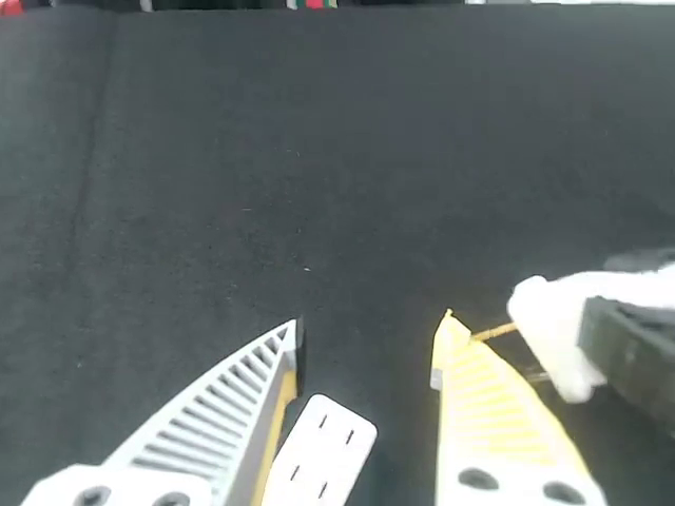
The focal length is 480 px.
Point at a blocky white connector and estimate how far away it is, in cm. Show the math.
Pixel: (320, 461)
Opposite edges: (283, 445), (354, 481)
Size in pixels = sqrt((354 - 283)^2 + (481 - 445)^2) = 80 px
Physical size ≈ 3.2 cm
Depth = focal length * physical size / size in pixels = 480 * 3.2 / 80 = 19.2 cm
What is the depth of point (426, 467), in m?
0.206
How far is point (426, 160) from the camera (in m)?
0.317
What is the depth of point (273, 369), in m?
0.105
